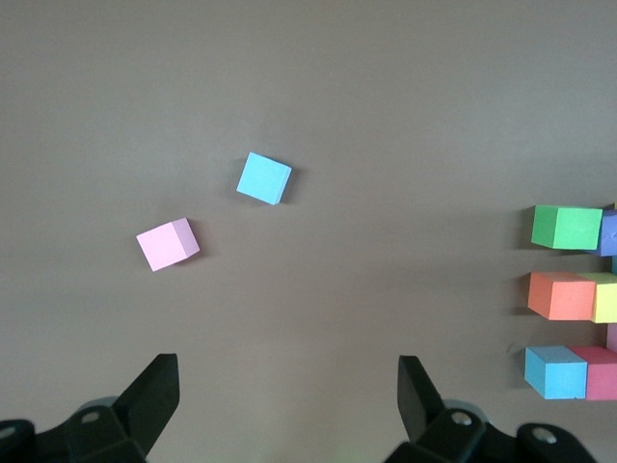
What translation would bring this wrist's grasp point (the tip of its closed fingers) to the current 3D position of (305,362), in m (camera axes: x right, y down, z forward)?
(-0.001, 0.157, 0.483)

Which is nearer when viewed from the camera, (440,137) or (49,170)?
(440,137)

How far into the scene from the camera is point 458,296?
617 mm

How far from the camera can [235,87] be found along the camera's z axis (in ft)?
1.92

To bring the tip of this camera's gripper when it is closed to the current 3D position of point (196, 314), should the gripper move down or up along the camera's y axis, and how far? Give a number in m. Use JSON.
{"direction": "down", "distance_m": 0.075}

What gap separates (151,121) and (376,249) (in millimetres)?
419

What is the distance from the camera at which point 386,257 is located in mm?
613

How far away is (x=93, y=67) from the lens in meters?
0.59

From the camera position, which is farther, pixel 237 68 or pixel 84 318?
pixel 84 318

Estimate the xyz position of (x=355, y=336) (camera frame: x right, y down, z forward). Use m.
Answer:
(0.074, 0.171, 0.635)

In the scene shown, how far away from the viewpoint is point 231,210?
61.4cm

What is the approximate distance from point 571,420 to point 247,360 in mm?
571

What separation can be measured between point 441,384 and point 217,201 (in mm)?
492

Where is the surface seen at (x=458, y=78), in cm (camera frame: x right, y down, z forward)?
(22.4, -24.0, 56.7)

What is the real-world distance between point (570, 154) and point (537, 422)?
1.492ft

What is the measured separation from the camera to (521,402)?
64.0 centimetres

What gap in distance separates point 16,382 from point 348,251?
652 mm

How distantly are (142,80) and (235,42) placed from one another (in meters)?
0.16

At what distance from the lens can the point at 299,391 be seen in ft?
2.15

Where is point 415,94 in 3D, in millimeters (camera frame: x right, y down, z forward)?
(161, -218, 574)

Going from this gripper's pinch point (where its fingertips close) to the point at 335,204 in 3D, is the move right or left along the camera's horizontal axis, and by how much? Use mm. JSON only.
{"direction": "right", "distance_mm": 48}

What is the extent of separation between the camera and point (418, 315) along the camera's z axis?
625 millimetres

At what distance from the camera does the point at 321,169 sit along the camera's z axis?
597mm

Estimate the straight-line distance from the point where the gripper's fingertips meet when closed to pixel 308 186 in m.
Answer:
0.46

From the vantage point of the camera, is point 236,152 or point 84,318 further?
point 84,318
